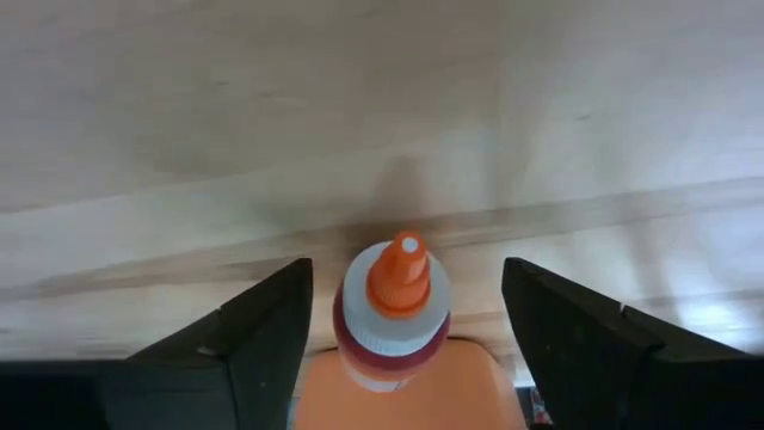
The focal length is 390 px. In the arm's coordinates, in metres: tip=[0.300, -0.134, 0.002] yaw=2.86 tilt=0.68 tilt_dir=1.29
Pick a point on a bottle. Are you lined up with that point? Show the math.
Bottle: pixel (394, 312)
Going straight down, the gripper lands at: (418, 279)
Gap right in the image ≈ -0.007 m
Gap up in the image ≈ 0.013 m (measured parallel to the ground, though from here the point appears below the landing spot)
Image right, in the arm's axes = (cos(yaw), sin(yaw)) = (cos(2.86), sin(2.86)) = (-0.961, 0.278)
Image up, in the arm's axes = (-sin(yaw), cos(yaw)) = (-0.278, -0.961)
Move = gap right × image right + gap up × image up = -0.007 × (-0.961, 0.278) + 0.013 × (-0.278, -0.961) = (0.003, -0.014) m
Target = tip + move = (0.300, -0.134) + (0.003, -0.014) = (0.303, -0.148) m
Distance to move = √(0.003² + (-0.014)²) = 0.014 m
Lined up (within 0.02 m)? 0.014 < 0.02, so yes
